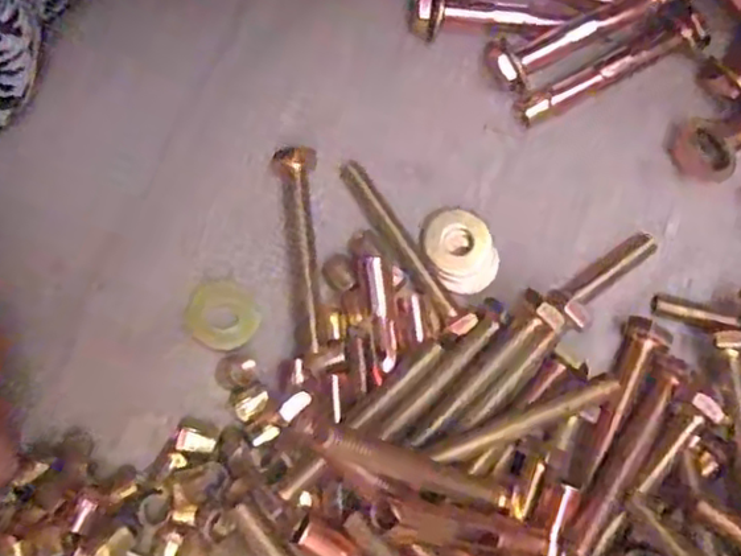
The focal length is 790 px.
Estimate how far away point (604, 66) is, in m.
0.25
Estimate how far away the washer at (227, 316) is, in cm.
24.1
